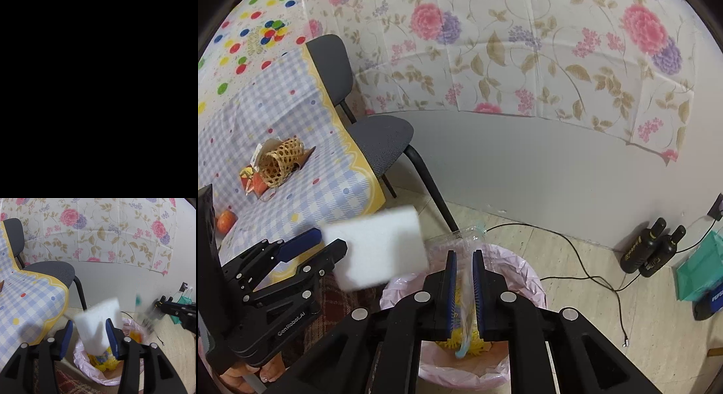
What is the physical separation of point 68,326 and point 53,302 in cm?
11.9

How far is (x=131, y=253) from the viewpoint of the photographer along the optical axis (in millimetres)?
466

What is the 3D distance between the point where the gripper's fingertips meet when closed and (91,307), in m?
0.63

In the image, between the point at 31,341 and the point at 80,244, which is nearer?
the point at 31,341

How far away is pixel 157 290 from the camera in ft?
2.00

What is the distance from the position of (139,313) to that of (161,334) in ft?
0.94

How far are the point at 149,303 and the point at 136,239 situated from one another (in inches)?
20.15

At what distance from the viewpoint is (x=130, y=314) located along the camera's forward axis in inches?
29.74

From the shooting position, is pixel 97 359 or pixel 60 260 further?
pixel 60 260

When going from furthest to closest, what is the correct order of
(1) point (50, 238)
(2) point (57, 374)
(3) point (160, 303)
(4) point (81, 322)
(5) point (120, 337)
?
(3) point (160, 303) → (1) point (50, 238) → (2) point (57, 374) → (4) point (81, 322) → (5) point (120, 337)

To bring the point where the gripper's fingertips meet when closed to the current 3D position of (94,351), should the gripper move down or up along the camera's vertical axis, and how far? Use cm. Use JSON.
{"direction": "down", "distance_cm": 4.1}

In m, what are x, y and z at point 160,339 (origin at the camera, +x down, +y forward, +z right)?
(0.343, 0.571, 0.526)

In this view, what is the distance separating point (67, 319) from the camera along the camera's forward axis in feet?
2.23

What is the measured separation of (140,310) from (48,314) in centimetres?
74.6

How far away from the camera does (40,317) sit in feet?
0.53

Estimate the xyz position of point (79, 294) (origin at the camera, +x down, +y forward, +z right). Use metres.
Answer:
(-0.006, 0.354, -0.071)

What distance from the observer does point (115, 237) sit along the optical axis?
1.369 ft

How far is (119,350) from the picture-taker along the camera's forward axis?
2.58 inches

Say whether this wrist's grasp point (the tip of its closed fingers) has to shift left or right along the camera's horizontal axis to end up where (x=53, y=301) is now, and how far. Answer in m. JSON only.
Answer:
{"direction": "left", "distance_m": 0.088}

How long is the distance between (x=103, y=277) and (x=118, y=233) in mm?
291

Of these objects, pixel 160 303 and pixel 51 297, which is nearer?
pixel 51 297

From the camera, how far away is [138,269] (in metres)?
0.52

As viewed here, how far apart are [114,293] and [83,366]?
0.52 meters

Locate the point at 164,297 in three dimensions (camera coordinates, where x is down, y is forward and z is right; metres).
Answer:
(0.008, 0.579, 0.513)

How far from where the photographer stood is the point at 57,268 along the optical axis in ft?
0.92

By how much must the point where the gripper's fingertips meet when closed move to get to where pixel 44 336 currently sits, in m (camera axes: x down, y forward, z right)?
(0.051, 0.043, -0.108)

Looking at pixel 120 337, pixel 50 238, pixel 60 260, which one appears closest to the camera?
pixel 120 337
